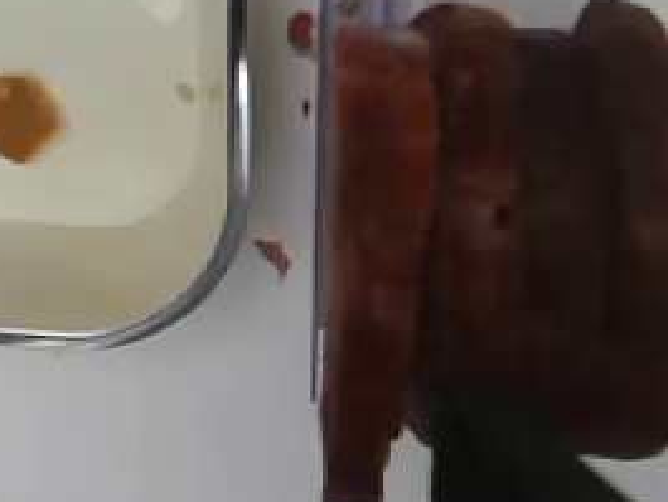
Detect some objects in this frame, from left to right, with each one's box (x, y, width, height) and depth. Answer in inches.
- red meat slice: [411, 3, 113, 436]; 5.7 in
- red meat slice: [512, 30, 98, 424]; 5.7 in

